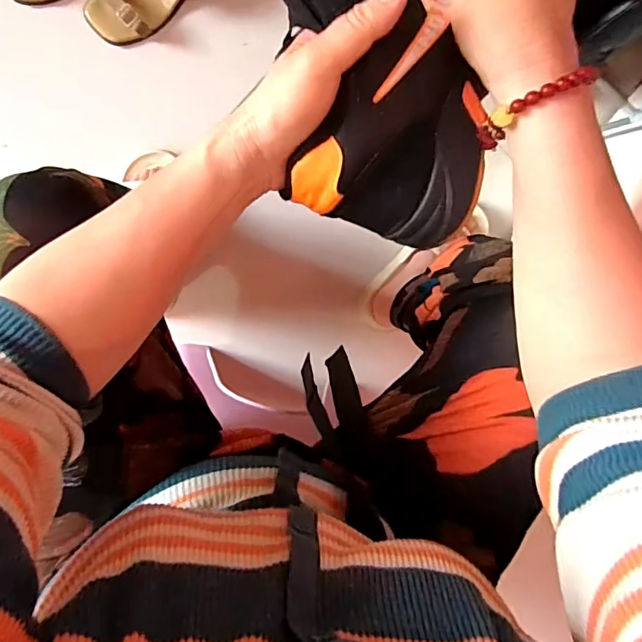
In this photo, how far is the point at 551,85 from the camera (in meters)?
0.258

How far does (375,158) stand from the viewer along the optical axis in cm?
28.2

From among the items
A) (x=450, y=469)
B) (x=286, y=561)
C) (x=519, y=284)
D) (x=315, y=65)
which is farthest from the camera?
(x=450, y=469)

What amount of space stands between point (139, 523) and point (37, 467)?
7.0cm

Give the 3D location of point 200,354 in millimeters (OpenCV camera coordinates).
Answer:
(-192, 48, 771)

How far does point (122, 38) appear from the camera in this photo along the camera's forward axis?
2.193ft

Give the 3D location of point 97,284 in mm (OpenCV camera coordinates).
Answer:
(-120, -20, 253)

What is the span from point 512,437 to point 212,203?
0.267 meters

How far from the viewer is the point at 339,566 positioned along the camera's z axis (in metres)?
0.283

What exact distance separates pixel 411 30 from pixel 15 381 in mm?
285

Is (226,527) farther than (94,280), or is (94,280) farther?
(226,527)

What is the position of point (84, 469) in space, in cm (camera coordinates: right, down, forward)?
(-17.4, 10.6, 36.1)

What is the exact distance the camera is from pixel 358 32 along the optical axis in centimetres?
24.0

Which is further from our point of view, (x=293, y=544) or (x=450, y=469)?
(x=450, y=469)

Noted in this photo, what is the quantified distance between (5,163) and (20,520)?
0.681 m

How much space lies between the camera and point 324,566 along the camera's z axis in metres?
0.281

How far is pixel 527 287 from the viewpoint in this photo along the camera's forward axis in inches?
12.78

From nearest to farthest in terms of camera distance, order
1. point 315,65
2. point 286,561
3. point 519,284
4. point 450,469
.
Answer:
point 315,65, point 286,561, point 519,284, point 450,469

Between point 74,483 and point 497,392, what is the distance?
31.1 cm

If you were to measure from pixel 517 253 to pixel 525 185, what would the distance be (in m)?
0.047

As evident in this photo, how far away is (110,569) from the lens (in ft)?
0.812

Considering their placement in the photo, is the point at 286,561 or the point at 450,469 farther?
the point at 450,469

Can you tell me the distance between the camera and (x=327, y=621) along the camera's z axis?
0.248 metres
